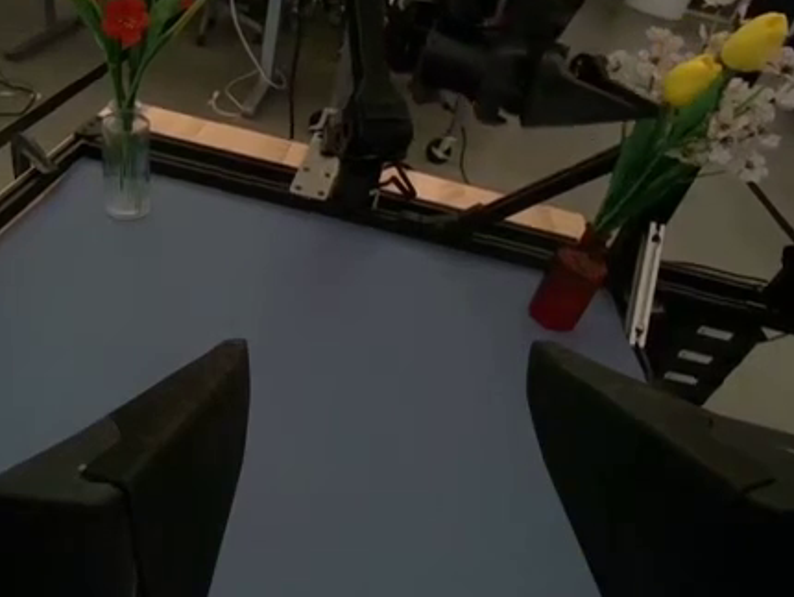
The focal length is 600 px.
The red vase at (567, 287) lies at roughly 0.662 m from the camera.
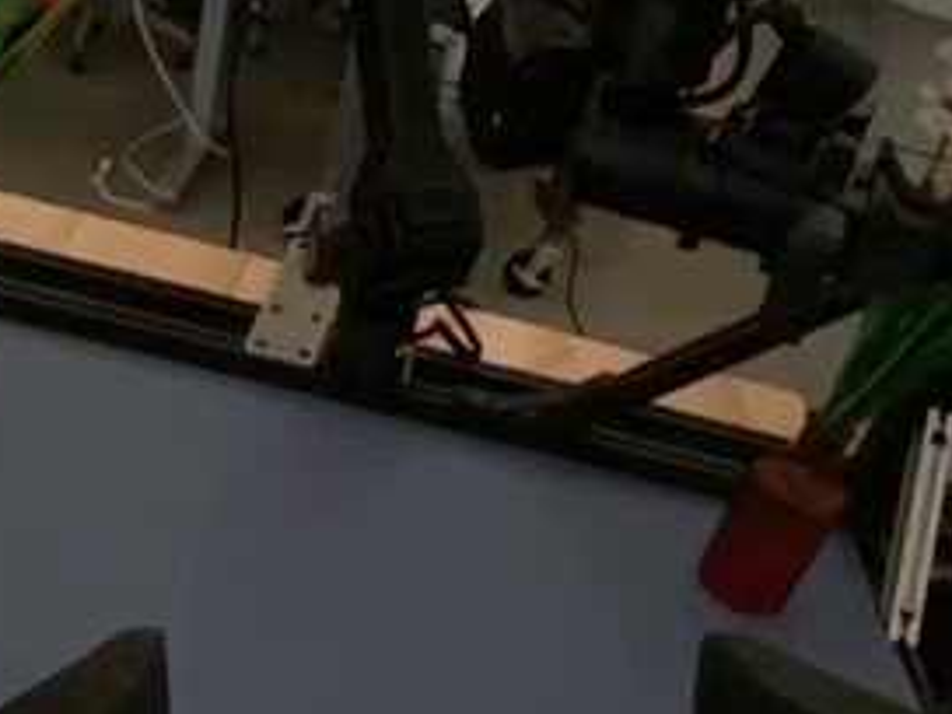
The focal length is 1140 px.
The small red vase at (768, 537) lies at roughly 0.666 m from the camera.
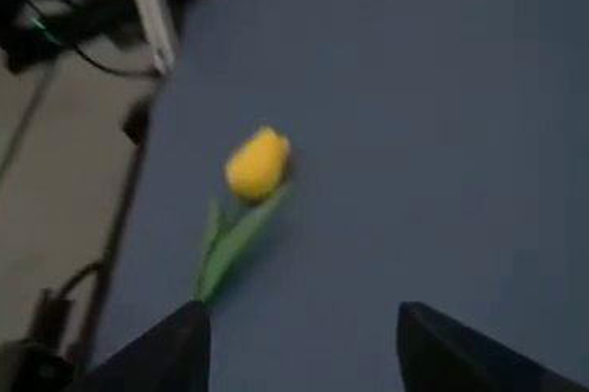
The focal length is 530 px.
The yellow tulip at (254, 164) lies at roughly 0.331 m from the camera.
